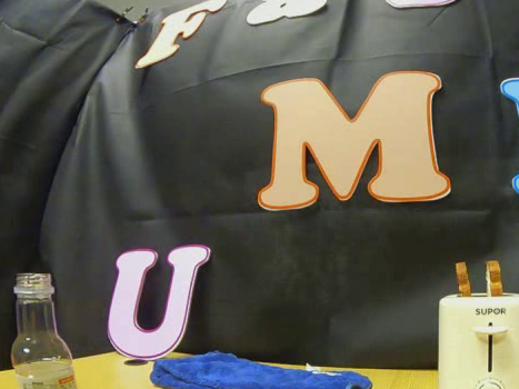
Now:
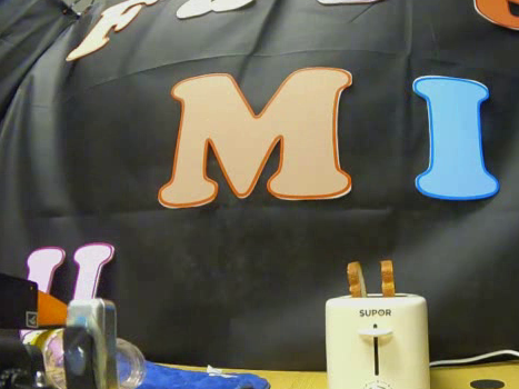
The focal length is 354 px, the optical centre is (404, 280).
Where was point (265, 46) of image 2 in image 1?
[347, 50]
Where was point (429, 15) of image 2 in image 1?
[504, 17]
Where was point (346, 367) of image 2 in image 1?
[459, 364]
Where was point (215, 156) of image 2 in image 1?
[313, 159]
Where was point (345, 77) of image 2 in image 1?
[434, 80]
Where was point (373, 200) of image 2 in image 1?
[473, 201]
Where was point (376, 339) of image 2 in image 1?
[490, 337]
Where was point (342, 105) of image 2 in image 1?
[435, 108]
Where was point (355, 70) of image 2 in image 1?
[442, 73]
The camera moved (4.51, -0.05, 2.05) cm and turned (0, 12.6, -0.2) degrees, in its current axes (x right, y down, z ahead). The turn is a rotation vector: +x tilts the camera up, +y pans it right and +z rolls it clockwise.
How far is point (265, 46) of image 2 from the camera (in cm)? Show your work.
In image 1: (347, 50)
Lens distortion: too large to triangulate
Depth by eye ≈ 58.3 cm
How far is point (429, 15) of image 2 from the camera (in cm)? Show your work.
In image 1: (504, 17)
Lens distortion: too large to triangulate
Depth by eye ≈ 64.0 cm
